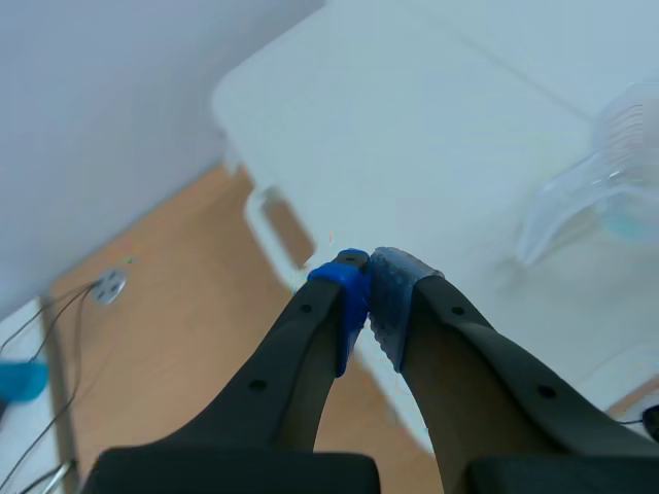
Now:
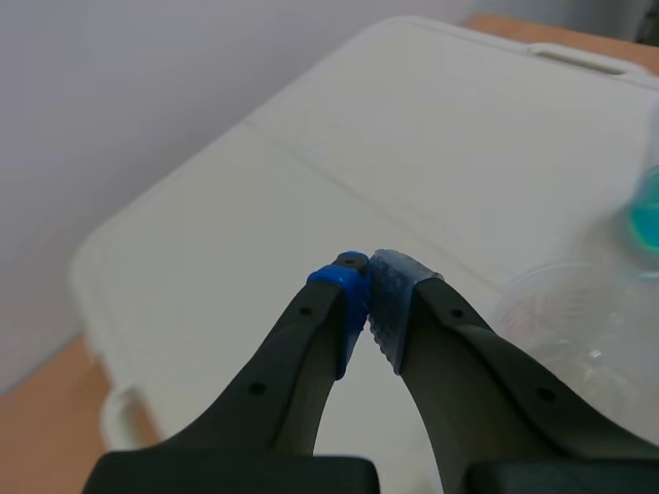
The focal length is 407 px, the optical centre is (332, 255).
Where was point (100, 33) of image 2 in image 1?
out of view
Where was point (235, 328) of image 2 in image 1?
[353, 149]
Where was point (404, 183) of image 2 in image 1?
[516, 38]
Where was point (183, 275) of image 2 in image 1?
[306, 109]
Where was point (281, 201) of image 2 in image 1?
[396, 51]
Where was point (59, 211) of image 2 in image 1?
[184, 60]
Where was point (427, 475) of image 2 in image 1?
[511, 254]
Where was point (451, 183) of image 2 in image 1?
[563, 39]
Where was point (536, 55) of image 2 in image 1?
out of view
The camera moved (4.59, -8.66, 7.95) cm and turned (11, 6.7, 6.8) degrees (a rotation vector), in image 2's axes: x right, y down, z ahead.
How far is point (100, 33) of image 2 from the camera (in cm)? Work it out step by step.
Same point in image 1: out of view, so can't triangulate
Depth by eye ≈ 48.1 cm
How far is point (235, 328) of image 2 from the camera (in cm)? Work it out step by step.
Same point in image 1: (353, 149)
Lens distortion: small
Corrected for the turn = (353, 149) rotated by (-11, -6.7, -6.8) degrees = (298, 230)
Shift in y = 230 − 328 = -98 px
Pixels from centre = 230 − 255 = -25 px
Depth = (focal length × move down − pixels from centre × move ahead) / shift = (407 × (-8.66) − (-25) × 7.95) / (-98) = (-3524.62 − (-198.75)) / (-98) = -3325.87 / (-98) = 33.9 cm
